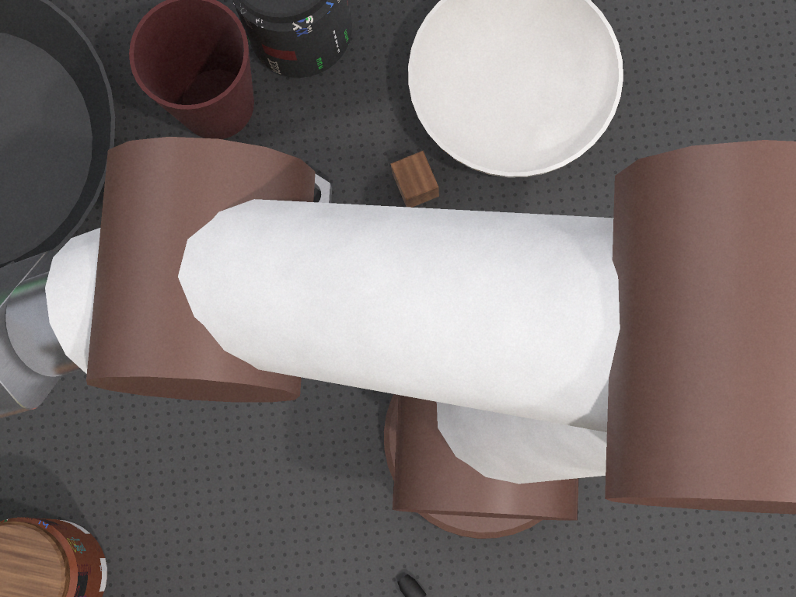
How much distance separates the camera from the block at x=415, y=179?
101.0 centimeters
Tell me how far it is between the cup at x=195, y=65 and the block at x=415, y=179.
18.7 centimeters
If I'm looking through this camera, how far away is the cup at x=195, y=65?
104.3 centimeters
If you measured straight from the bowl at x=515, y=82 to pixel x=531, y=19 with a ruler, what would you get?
4.8 centimeters
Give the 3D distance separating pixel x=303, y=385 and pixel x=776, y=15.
44.5 centimeters
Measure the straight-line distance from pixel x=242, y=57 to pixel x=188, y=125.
6.2 centimeters
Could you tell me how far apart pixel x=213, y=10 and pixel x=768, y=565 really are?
54.1 centimeters
